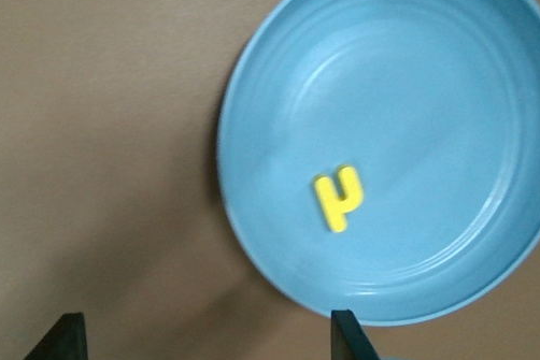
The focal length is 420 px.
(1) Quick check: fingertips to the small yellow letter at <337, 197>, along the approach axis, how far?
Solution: Roughly 7.2 centimeters ahead of the tips.
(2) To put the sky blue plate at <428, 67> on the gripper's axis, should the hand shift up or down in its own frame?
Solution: Go up.
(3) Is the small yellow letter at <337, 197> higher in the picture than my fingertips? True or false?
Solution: True.
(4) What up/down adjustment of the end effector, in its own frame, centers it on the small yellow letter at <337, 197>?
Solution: It's 3.4 centimeters up.
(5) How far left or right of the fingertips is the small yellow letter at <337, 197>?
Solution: 6.7 centimeters right or so.
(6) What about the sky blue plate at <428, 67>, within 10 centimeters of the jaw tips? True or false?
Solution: false
